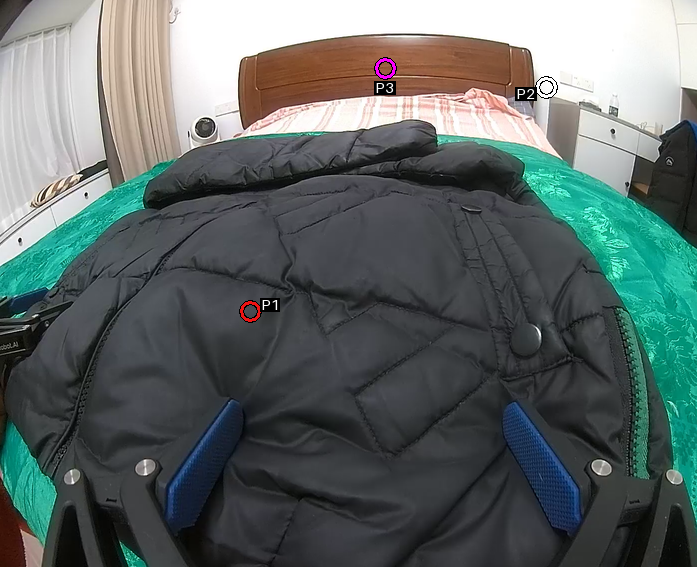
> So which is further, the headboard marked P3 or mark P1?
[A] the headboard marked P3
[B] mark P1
A
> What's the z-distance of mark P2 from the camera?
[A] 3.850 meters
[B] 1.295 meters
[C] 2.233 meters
B
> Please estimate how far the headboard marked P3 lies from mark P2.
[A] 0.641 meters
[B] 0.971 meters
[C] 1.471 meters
B
